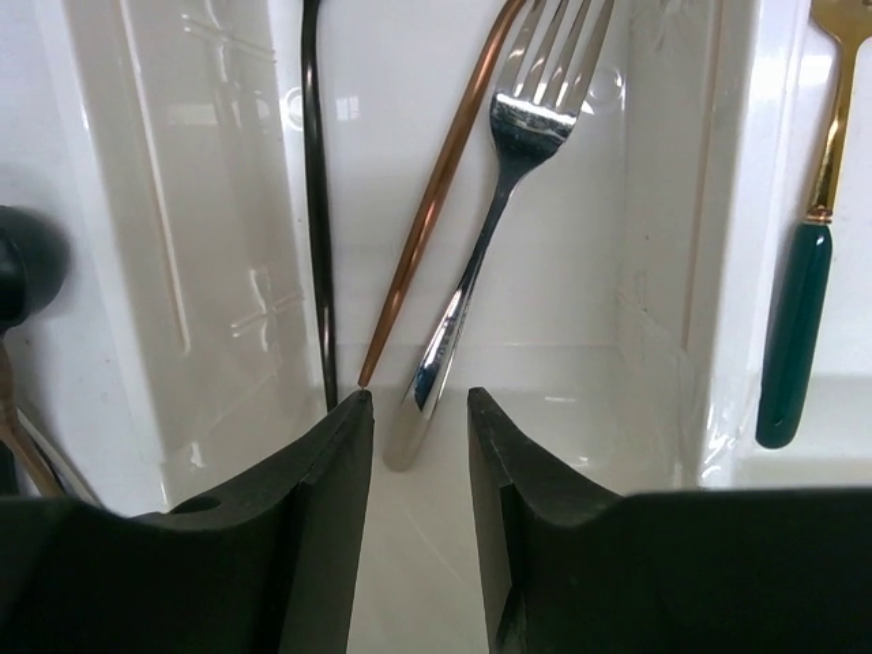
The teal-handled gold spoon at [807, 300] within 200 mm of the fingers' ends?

Yes.

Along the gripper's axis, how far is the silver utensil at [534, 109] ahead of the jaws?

Approx. 90 mm.

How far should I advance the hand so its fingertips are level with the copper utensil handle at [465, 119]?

Approx. 91 mm.

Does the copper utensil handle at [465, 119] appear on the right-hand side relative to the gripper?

Yes.

